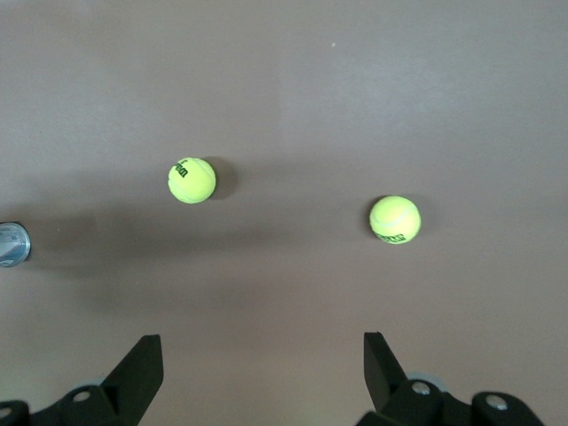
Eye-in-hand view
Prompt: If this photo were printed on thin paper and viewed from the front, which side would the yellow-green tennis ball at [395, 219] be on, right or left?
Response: Right

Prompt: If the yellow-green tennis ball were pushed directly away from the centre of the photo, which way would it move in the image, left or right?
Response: Right

